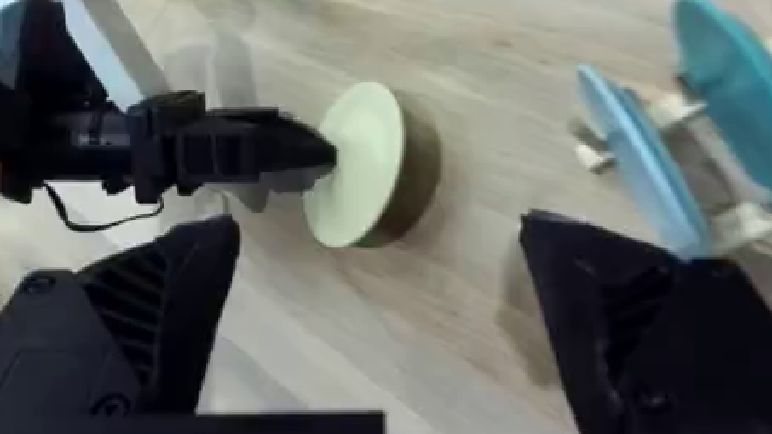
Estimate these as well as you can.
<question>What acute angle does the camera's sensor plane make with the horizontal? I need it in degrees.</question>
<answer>approx. 32°</answer>
